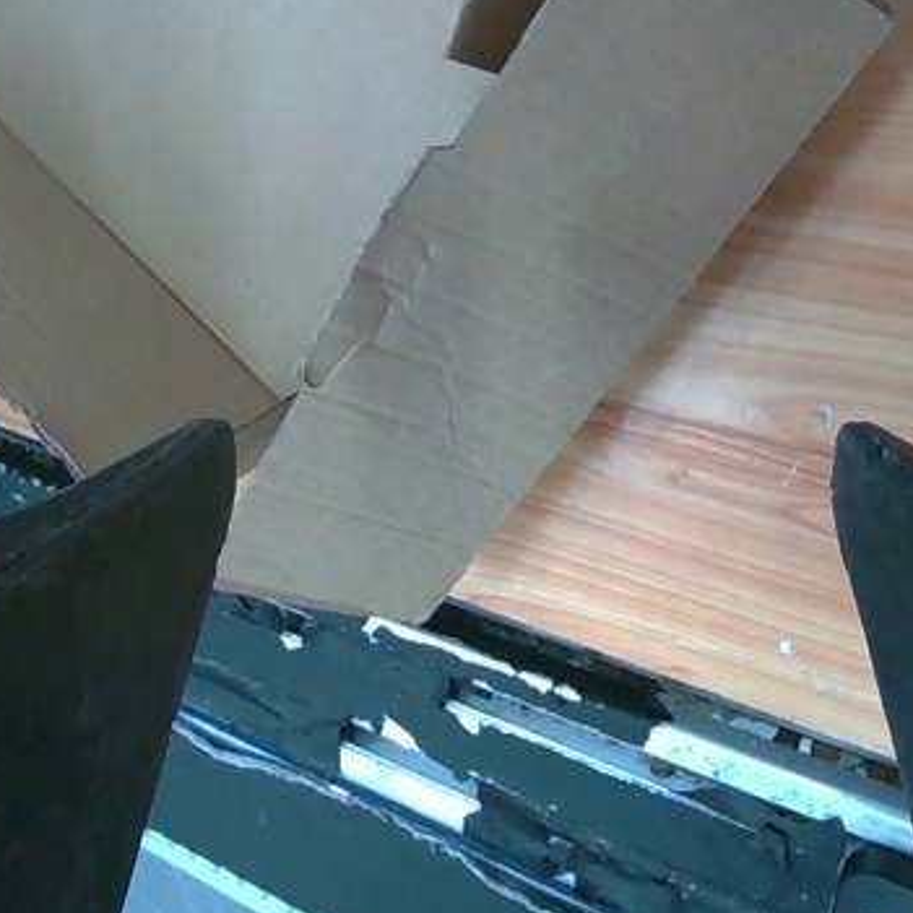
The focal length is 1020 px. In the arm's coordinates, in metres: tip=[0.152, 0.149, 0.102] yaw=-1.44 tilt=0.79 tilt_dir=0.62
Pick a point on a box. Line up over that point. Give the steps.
Box: at (300, 71)
Where the gripper would land: (689, 328)
Offset right in the picture ≈ -0.108 m
Offset up in the picture ≈ 0.061 m
Picture right, in the arm's axes = (cos(yaw), sin(yaw)) = (cos(-1.44), sin(-1.44)) = (0.130, -0.991)
Picture up, in the arm's axes = (-sin(yaw), cos(yaw)) = (0.991, 0.130)
Move = offset right · picture right + offset up · picture up = -0.108 · (0.130, -0.991) + 0.061 · (0.991, 0.130) = (0.046, 0.115) m
Goal = tip + move = (0.152, 0.149) + (0.046, 0.115) = (0.198, 0.264) m
Distance to move = √(0.046² + 0.115²) = 0.124 m
Lined up already (within 0.02 m)? 0.124 ≥ 0.02, so no
